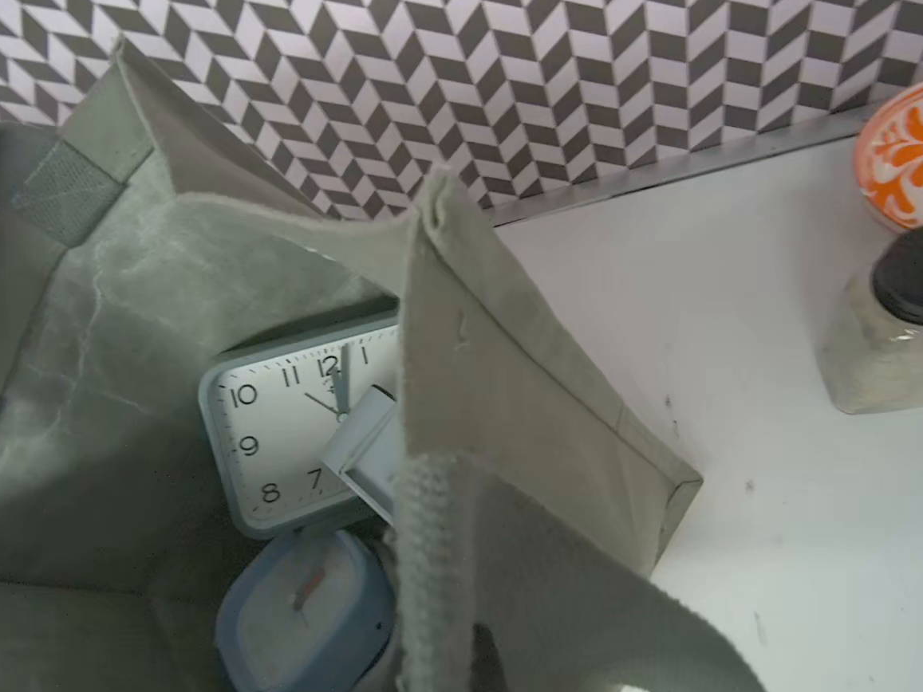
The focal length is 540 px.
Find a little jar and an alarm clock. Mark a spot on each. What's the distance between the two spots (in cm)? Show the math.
Little jar: pixel (909, 331), depth ≈ 25.3 cm
Alarm clock: pixel (281, 391), depth ≈ 25.1 cm
Gap in the image plane ≈ 29.7 cm
Depth gap = 25.3 - 25.1 = 0.2 cm
Straight-line distance = √(gap in the image plane² + depth gap²) = √(29.7² + 0.2²) = 29.7 cm
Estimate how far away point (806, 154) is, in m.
0.412
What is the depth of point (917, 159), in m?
0.351
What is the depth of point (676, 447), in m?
0.363
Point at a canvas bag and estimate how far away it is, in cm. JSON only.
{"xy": [15, 570], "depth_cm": 26.2}
